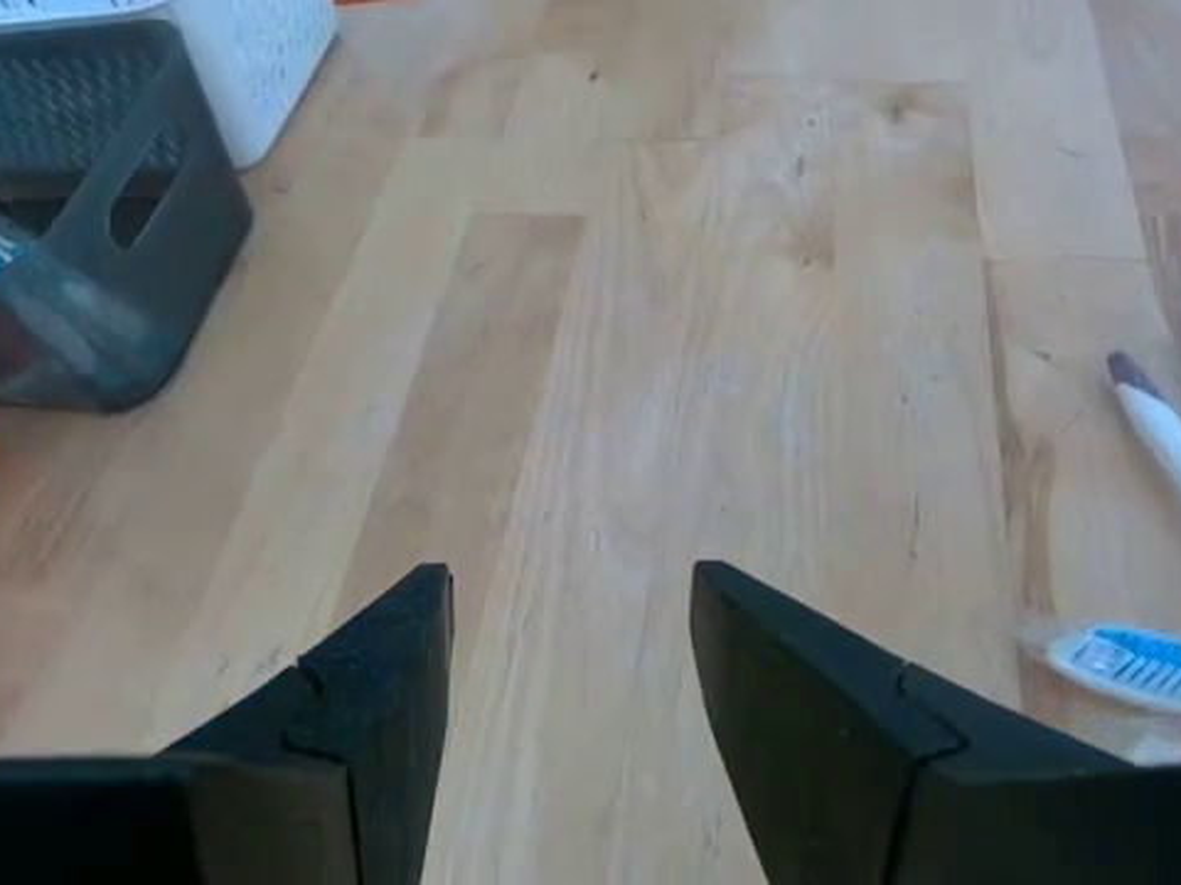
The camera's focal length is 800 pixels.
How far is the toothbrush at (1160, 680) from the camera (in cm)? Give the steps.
Actual size ≈ 1.8 cm
Opposite edges: (1153, 709), (1171, 638)
Size in the image = √((1171 - 1153)² + (709 - 638)²) = 73 px
Distance = focal length × actual size / size in the image = 800 × 1.8 / 73 = 19.7 cm
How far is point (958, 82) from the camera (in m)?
0.318
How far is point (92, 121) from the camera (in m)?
0.361
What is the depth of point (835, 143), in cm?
31.3
